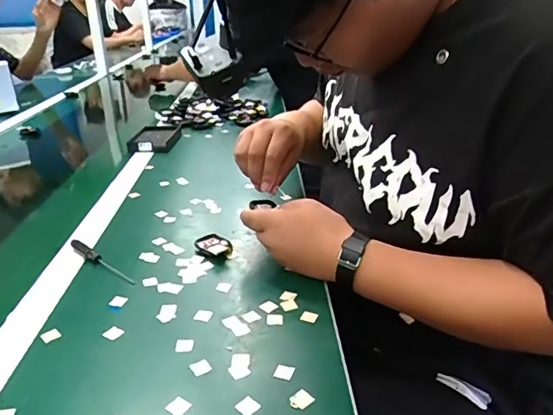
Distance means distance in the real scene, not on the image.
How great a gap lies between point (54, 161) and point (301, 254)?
1.639 meters

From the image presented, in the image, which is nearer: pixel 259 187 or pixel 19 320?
pixel 19 320

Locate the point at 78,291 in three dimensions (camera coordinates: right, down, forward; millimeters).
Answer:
(-222, 94, 542)

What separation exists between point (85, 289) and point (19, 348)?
0.101 metres

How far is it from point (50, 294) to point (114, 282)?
0.071 metres

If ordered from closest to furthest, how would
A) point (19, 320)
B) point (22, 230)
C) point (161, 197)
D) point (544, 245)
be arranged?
point (544, 245), point (19, 320), point (161, 197), point (22, 230)

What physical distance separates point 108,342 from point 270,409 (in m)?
0.179

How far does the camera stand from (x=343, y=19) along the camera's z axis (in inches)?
17.16

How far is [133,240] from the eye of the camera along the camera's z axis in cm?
65.9

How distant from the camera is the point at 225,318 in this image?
50.1 centimetres

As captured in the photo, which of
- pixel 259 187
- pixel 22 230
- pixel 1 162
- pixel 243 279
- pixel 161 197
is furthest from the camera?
pixel 22 230

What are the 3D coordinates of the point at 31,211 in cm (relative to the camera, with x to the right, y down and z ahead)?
(-100.5, 1.8, 197.3)

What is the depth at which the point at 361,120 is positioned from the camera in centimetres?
61.9

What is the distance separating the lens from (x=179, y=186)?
2.797 ft

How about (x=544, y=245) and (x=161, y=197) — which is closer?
(x=544, y=245)

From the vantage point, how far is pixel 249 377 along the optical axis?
426 mm

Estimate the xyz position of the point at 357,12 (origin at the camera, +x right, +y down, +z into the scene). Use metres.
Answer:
(0.072, -0.174, 0.439)

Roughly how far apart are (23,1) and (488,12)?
174.6 cm

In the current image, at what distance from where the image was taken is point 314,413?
39.0 centimetres

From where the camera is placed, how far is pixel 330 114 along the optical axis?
2.334 feet

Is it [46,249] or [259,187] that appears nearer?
[259,187]

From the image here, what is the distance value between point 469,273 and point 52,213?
1.882 meters

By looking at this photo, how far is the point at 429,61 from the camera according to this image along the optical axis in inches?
19.74
